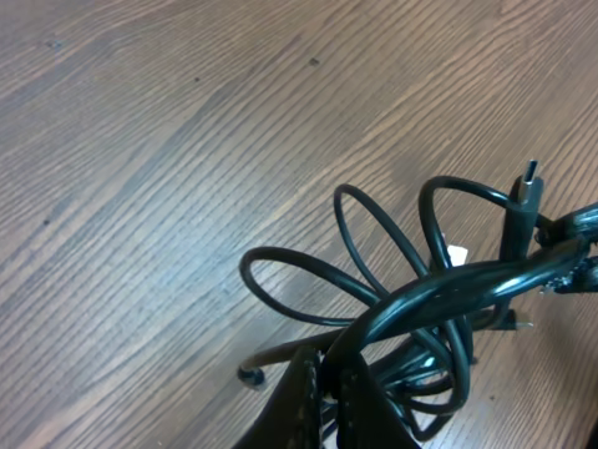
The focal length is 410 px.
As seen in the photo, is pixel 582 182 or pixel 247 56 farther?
pixel 582 182

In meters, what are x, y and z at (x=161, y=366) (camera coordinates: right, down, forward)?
(-0.103, 0.107, 0.315)

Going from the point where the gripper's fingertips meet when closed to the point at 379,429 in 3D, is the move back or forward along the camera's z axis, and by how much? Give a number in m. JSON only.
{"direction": "back", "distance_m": 0.035}

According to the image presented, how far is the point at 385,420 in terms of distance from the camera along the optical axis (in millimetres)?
62

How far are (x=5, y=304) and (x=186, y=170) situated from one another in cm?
16.2

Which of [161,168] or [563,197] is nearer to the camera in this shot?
[161,168]

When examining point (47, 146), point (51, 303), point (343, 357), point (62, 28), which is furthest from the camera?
point (62, 28)

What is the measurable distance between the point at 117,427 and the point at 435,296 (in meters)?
0.287

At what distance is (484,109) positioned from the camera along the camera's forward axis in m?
0.440

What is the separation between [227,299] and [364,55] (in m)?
0.287

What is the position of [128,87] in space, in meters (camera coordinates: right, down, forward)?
(-0.148, -0.119, 0.367)

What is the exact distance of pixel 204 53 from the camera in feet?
1.280

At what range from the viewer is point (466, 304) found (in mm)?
99

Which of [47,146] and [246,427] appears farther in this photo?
[47,146]

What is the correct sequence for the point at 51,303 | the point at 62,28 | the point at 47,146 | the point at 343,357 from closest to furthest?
the point at 343,357 → the point at 51,303 → the point at 47,146 → the point at 62,28

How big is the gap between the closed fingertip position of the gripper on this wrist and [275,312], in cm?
25.1

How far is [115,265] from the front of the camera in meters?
0.328

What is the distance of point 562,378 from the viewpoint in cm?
37.5

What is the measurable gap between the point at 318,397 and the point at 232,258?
275 mm

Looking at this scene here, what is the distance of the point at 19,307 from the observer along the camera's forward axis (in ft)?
1.011

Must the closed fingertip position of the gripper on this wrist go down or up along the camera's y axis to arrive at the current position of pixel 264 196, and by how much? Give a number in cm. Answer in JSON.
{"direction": "up", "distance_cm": 5.9}

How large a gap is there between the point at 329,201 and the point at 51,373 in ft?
0.823

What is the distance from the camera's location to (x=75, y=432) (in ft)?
0.966

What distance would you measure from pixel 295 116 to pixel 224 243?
0.140 m

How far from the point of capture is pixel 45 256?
32.0 centimetres

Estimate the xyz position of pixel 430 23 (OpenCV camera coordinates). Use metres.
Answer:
(0.153, -0.234, 0.457)

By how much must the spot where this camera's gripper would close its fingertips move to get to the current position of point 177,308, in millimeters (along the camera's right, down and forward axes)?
(-102, 32, 233)
